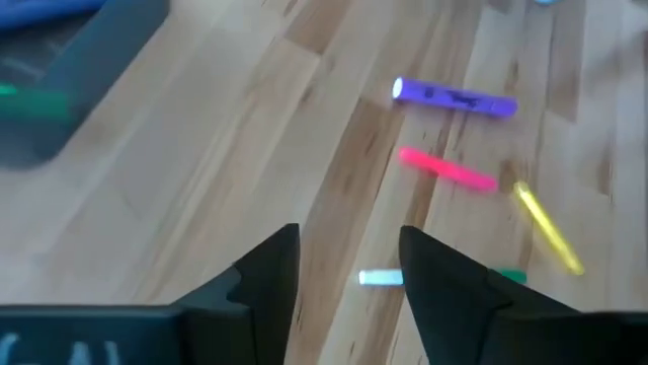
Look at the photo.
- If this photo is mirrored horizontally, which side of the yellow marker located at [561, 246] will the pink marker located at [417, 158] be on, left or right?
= right
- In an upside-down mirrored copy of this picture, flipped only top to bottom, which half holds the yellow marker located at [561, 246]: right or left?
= right
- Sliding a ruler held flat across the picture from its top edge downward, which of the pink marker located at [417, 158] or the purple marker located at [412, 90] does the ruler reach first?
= the purple marker
